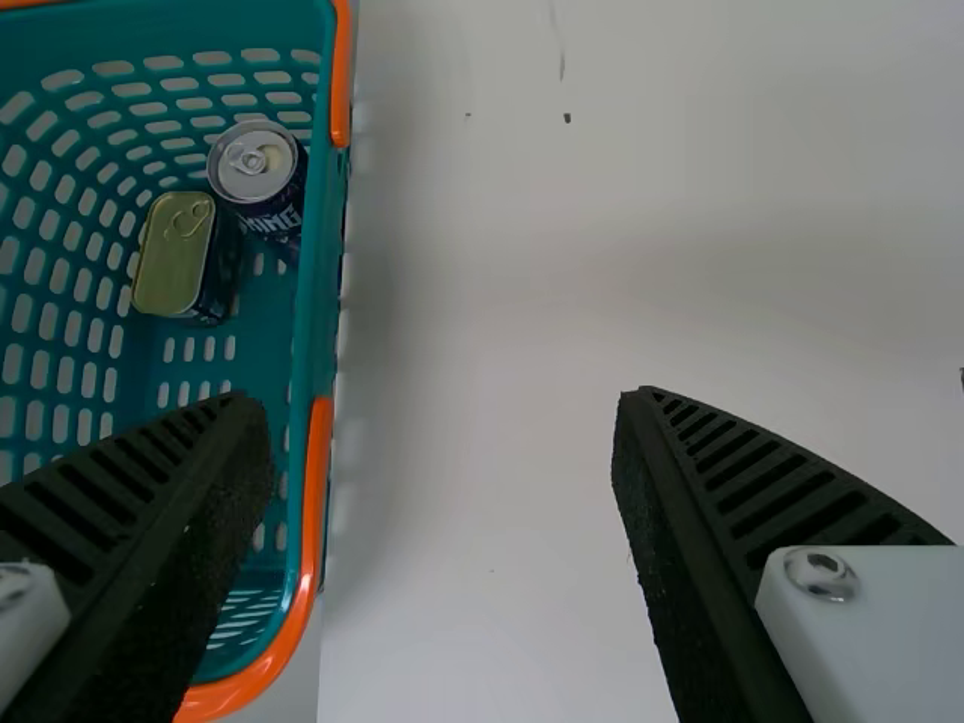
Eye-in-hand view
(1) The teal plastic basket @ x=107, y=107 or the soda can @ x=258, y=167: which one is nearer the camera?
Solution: soda can
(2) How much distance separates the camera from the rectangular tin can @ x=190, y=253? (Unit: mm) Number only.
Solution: 444
